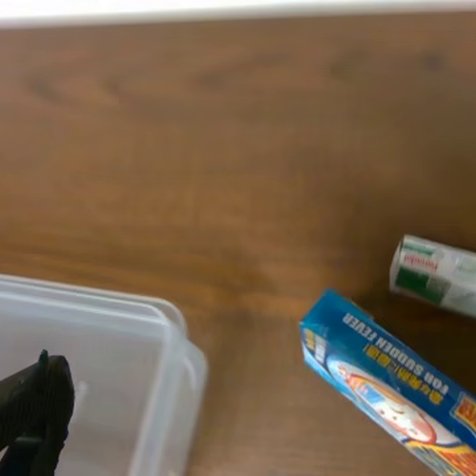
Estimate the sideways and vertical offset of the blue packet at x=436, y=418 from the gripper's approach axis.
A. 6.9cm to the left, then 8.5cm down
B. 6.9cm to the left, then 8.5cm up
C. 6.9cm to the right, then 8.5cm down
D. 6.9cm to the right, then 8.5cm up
C. 6.9cm to the right, then 8.5cm down
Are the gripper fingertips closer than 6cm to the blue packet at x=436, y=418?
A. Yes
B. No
B. No
